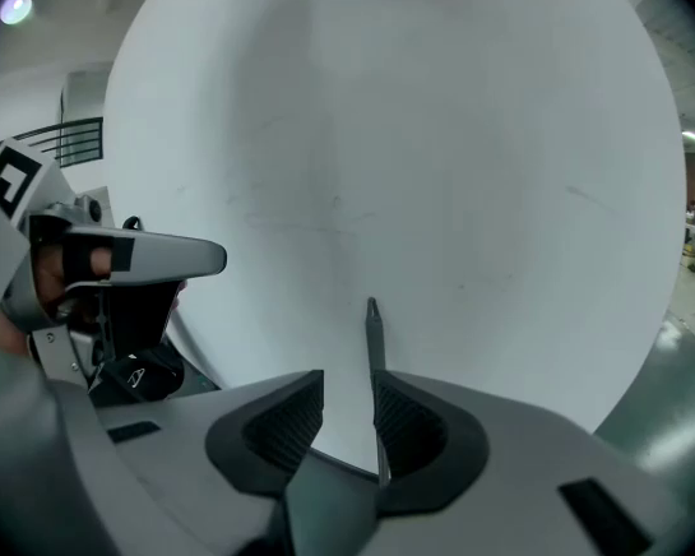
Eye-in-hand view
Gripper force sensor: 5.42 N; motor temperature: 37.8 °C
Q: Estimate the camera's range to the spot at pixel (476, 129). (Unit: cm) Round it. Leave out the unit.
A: 11
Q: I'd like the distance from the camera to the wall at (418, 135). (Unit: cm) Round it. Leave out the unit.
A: 13
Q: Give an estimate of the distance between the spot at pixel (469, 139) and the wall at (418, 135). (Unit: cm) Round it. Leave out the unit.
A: 4
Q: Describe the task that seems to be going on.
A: A gripper seems to be reaching for or handling a thin, dark, pen-like tool at a round white table.
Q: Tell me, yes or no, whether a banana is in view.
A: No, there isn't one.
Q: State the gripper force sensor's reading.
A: The gripper force sensor reads 5.42 N.
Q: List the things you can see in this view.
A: In view are a round white tabletop, a thin dark pointed tool, gripper jaws, another gripper device with a hand in it, a dark railing and part of a shiny floor.
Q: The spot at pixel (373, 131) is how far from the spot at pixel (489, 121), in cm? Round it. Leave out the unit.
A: 10
